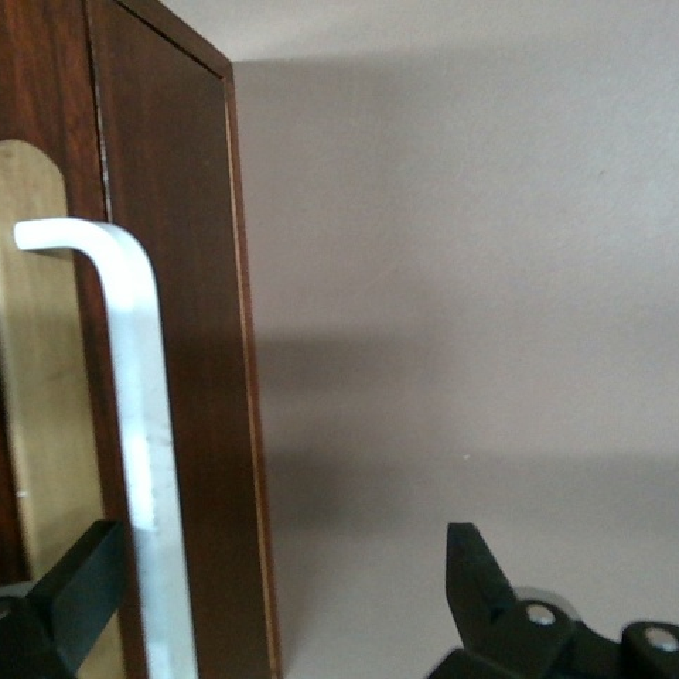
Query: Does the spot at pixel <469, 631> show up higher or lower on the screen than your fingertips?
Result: lower
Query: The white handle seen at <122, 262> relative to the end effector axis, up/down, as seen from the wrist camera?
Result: up by 3.3 inches
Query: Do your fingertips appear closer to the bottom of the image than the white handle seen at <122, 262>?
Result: yes
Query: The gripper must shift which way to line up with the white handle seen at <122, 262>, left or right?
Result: left
